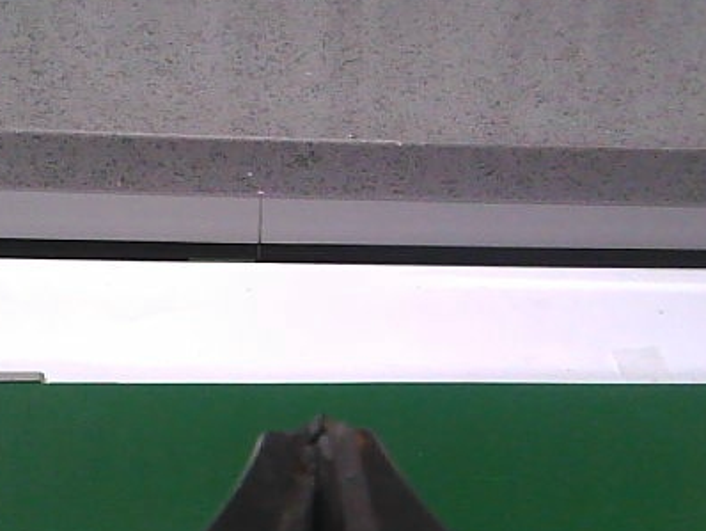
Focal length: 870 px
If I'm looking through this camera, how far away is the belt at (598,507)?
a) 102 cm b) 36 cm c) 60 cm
b
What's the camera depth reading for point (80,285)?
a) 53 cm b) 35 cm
a
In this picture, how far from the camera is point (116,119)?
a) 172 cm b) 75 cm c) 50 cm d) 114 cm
c
